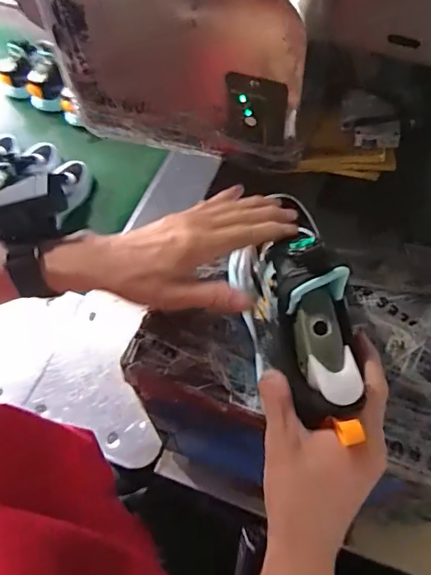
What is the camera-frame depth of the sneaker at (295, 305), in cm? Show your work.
Opposite edges: (273, 193), (348, 448)
Actual size parallel to the image plane ≈ 20.4 cm
Apparent size = √((348 − 273)² + (448 − 193)²) = 266 px
Focal length ≈ 480 px
Distance from the camera = focal length × actual size / apparent size = 480 × 20.4 / 266 = 36.8 cm
